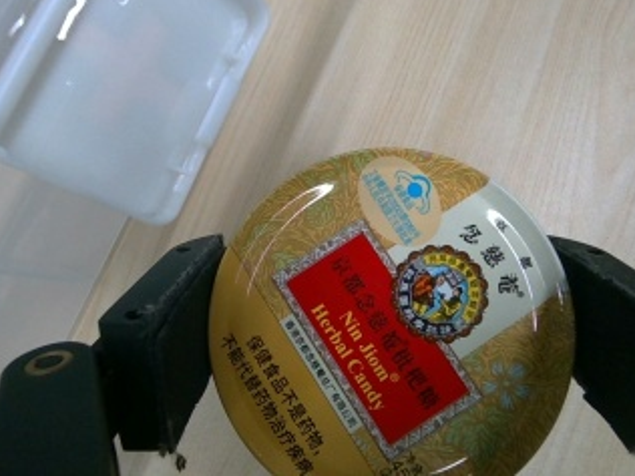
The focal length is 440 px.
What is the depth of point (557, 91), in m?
0.176
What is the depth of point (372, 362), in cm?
7.8
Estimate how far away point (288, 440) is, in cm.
7.8
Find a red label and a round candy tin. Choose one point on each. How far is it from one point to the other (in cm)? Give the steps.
Red label: pixel (406, 384), depth ≈ 7.7 cm
Round candy tin: pixel (392, 316), depth ≈ 7.8 cm
Difference in the image plane ≈ 1.2 cm
Depth difference = 7.8 − 7.7 = 0.1 cm
Total distance = √(difference in the image plane² + depth difference²) = √(1.2² + 0.1²) = 1.2 cm
